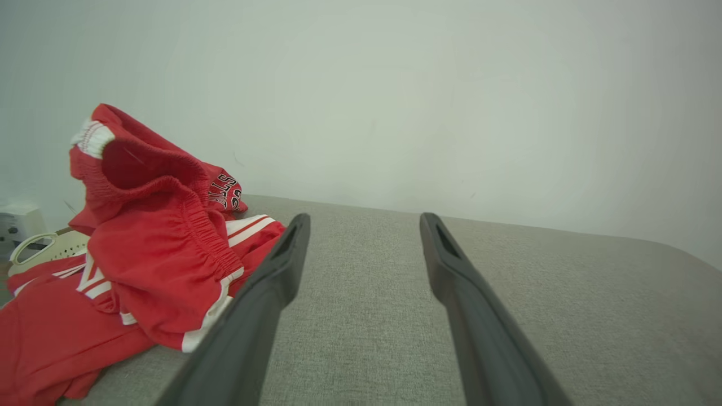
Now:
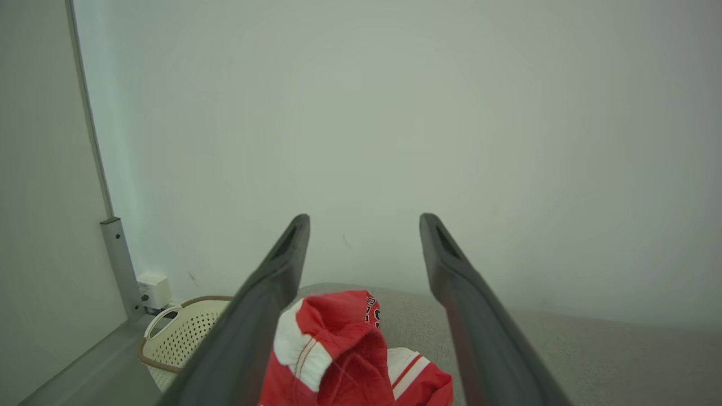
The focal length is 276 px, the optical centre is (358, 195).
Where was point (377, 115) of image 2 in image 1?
[260, 35]
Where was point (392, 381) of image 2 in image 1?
[231, 231]
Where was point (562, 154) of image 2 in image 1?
[419, 85]
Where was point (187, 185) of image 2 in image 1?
[54, 103]
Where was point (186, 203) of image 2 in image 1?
[55, 123]
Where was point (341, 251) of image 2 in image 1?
[230, 172]
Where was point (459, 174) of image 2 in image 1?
[337, 99]
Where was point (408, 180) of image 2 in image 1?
[291, 103]
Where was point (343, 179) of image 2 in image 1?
[228, 99]
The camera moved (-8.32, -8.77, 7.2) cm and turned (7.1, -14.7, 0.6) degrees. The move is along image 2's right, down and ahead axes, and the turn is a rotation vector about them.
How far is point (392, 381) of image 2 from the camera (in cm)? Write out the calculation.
In image 1: (231, 231)
Lens distortion: small
Without the rotation = (231, 231) rotated by (-7.1, 14.7, -0.6) degrees = (308, 263)
Shift in y = 263 - 381 = -118 px
Pixels from centre = 263 - 195 = 68 px
Depth = (focal length * move down - pixels from centre * move ahead) / shift = (276 * (-8.77) - 68 * 7.2) / (-118) = (-2420.52 - 489.6) / (-118) = -2910.12 / (-118) = 24.7 cm
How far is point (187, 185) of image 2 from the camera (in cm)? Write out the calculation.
In image 1: (54, 103)
Lens distortion: too large to triangulate
Depth by eye ~ 63.7 cm
